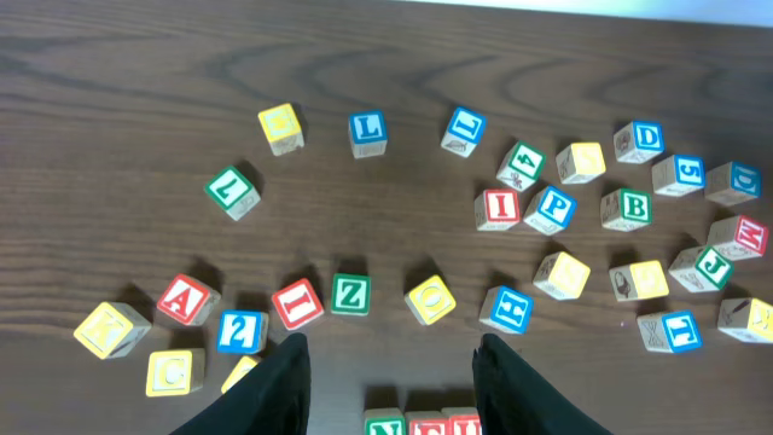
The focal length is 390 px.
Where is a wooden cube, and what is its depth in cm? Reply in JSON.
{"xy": [175, 366], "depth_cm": 28.1}
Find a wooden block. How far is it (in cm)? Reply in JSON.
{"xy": [430, 301], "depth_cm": 31.5}
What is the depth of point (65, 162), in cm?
34.2
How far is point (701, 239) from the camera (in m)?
0.389
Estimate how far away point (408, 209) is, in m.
0.365
